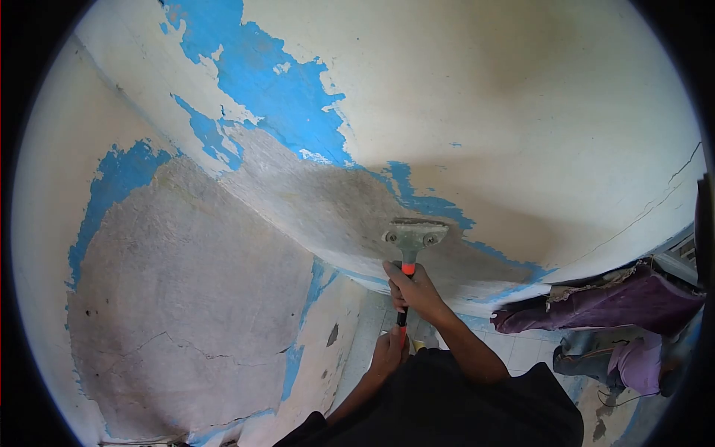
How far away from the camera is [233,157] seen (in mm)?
327

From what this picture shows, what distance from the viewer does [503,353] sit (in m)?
1.517

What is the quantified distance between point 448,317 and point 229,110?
42.7cm

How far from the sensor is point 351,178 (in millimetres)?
287

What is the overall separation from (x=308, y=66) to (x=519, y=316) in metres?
0.879

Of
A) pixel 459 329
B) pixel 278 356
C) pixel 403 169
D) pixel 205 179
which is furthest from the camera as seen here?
pixel 278 356

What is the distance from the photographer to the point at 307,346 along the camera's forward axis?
1.088m

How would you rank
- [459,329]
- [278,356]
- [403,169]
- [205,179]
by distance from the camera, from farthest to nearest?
1. [278,356]
2. [205,179]
3. [459,329]
4. [403,169]

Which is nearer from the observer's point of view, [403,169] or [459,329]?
[403,169]

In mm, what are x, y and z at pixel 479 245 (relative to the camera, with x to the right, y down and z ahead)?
(200, 23, 356)

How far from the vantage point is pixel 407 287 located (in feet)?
1.140

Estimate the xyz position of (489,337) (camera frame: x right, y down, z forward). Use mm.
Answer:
(1043, 872, 1535)

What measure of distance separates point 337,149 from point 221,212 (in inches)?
16.65

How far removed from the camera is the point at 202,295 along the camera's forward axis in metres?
0.472

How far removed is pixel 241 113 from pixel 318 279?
946 millimetres

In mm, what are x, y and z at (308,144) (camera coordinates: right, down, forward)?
(-62, -100, 243)

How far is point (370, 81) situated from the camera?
0.141 metres

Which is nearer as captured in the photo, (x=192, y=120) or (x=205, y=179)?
(x=192, y=120)

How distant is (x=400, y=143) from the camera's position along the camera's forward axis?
0.197 meters

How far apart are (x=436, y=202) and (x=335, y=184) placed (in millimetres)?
140

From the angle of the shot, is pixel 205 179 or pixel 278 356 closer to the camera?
pixel 205 179

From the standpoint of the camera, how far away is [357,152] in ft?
0.761

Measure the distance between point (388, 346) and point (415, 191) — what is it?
0.309m
